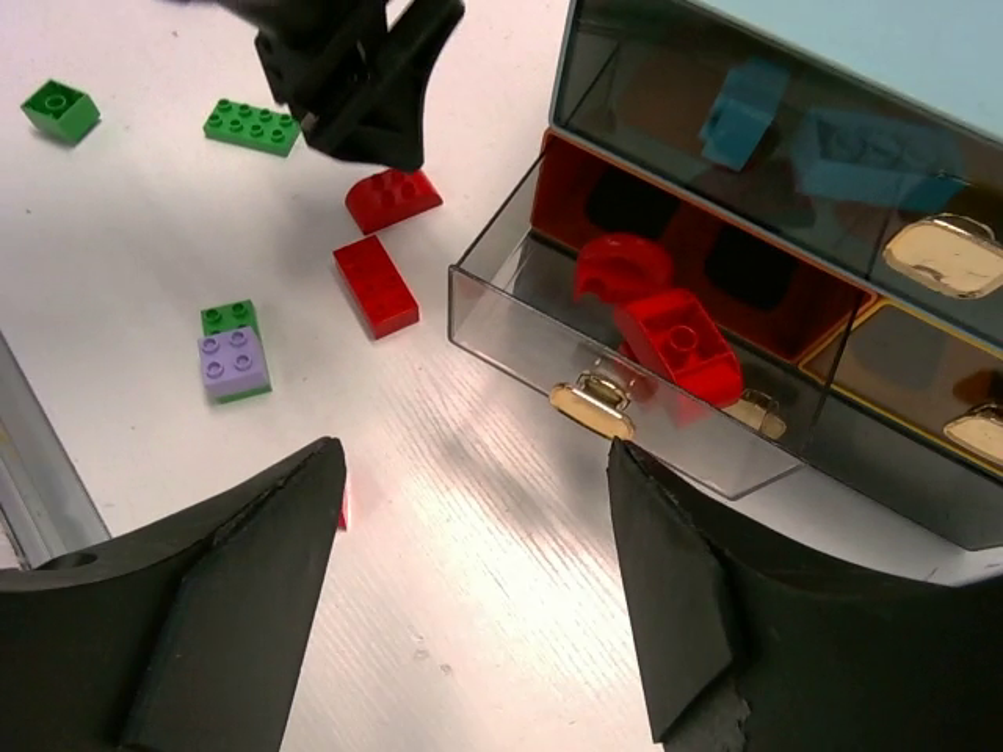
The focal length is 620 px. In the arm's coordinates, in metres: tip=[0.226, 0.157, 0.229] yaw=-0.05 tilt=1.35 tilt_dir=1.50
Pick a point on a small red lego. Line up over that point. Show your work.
Small red lego: at (621, 267)
Going straight down, the gripper lands at: (450, 587)
Error right in the picture ≈ 0.075 m
Error up in the picture ≈ 0.138 m
Picture right, in the arm's axes = (cos(yaw), sin(yaw)) = (cos(-0.05), sin(-0.05)) = (0.999, -0.050)
Picture up, in the arm's axes = (-sin(yaw), cos(yaw)) = (0.050, 0.999)
Move = error right × picture right + error up × picture up = 0.075 × (0.999, -0.050) + 0.138 × (0.050, 0.999) = (0.082, 0.134) m
Target = tip + move = (0.226, 0.157) + (0.082, 0.134) = (0.308, 0.291) m
Distance to move = √(0.082² + 0.134²) = 0.157 m
Lined up before the move (within 0.02 m)? 0.157 ≥ 0.02, so no
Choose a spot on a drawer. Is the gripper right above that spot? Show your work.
Drawer: at (879, 188)
Going straight down, the gripper lands at: (450, 587)
Error right in the picture ≈ 0.147 m
Error up in the picture ≈ 0.113 m
Picture right, in the arm's axes = (cos(yaw), sin(yaw)) = (cos(-0.05), sin(-0.05)) = (0.999, -0.050)
Picture up, in the arm's axes = (-sin(yaw), cos(yaw)) = (0.050, 0.999)
Move = error right × picture right + error up × picture up = 0.147 × (0.999, -0.050) + 0.113 × (0.050, 0.999) = (0.153, 0.106) m
Target = tip + move = (0.226, 0.157) + (0.153, 0.106) = (0.379, 0.263) m
Distance to move = √(0.153² + 0.106²) = 0.186 m
Lined up (within 0.02 m)? 0.186 ≥ 0.02, so no
